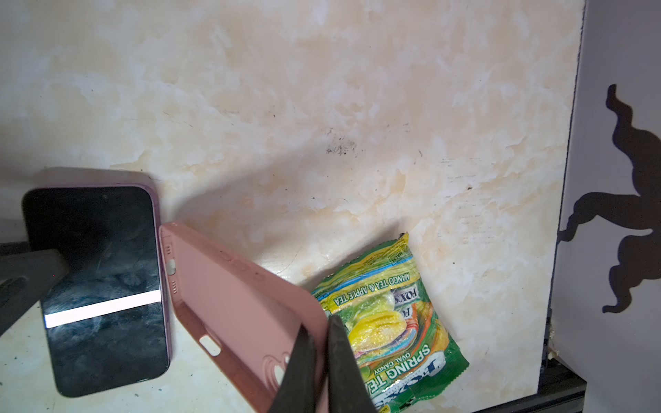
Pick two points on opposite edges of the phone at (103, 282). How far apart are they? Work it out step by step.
True span ≈ 14.6 cm
Edge pixels: (85, 187), (123, 385)
Apparent span = √((123 - 85)² + (385 - 187)²) = 202 px
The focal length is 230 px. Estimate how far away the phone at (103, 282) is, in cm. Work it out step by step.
Distance = focal length · true span / apparent span = 230 · 14.6 / 202 = 16.6 cm
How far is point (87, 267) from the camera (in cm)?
16.6
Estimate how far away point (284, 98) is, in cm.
18.5
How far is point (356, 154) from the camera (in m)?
0.203
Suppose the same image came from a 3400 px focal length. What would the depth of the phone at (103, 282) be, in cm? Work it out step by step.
Distance = focal length · true span / apparent span = 3400 · 14.6 / 202 = 245.7 cm
